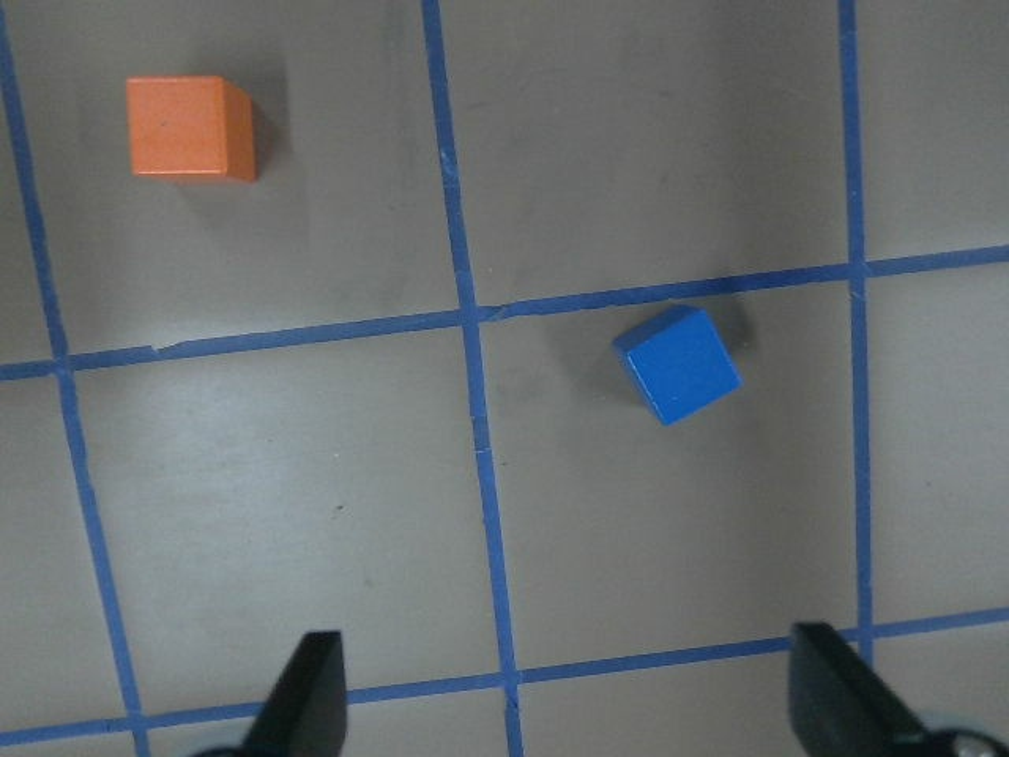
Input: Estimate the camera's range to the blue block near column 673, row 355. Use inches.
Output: 15.7 inches.
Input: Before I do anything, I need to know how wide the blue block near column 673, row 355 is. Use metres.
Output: 0.051 metres.
